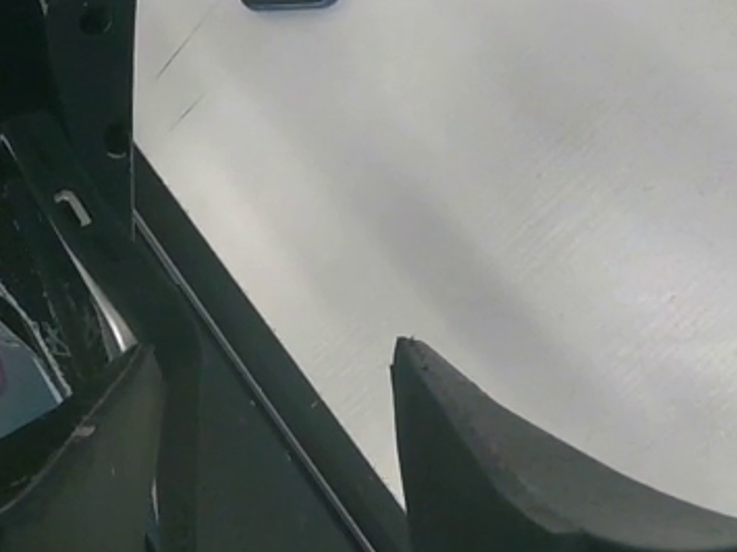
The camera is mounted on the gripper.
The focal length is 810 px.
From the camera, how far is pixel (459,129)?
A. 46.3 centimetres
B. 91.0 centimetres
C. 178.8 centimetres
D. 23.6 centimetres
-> A.
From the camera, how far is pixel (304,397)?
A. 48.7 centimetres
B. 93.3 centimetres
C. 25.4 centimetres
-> A.
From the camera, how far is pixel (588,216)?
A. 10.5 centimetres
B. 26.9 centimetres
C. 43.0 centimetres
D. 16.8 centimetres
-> C.
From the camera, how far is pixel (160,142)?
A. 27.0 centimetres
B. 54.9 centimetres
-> B.
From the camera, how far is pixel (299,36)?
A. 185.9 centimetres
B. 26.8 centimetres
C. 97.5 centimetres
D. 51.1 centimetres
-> D.
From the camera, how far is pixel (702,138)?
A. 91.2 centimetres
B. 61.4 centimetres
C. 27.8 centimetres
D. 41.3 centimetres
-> D.
